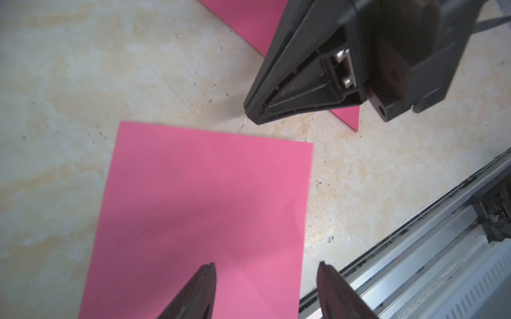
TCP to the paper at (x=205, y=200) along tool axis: 3.1 inches
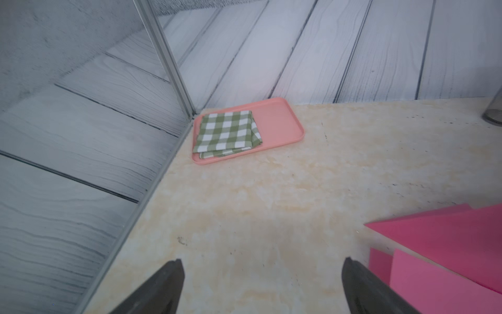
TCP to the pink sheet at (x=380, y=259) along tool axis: 4.3 inches
